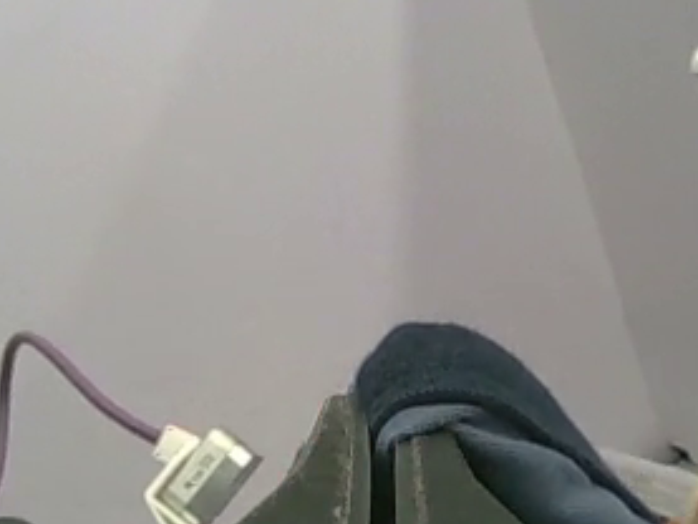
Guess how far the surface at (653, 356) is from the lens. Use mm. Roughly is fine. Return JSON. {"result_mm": 1181}
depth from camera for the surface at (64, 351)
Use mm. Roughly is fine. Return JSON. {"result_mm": 863}
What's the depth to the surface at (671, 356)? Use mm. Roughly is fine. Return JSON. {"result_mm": 1154}
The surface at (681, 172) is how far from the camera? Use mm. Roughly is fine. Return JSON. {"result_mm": 1001}
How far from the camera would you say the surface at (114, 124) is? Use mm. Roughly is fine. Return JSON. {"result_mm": 864}
